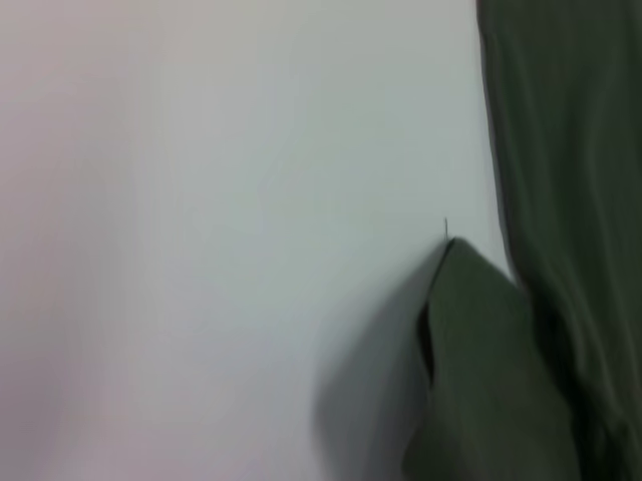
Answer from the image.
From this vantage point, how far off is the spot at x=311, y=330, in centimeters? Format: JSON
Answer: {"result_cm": 22.8}
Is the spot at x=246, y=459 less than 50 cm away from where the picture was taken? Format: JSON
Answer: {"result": true}
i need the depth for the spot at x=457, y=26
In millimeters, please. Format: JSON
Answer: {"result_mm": 349}
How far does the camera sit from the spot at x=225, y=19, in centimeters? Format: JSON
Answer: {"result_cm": 27.4}
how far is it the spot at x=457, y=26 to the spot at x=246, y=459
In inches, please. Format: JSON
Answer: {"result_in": 10.4}
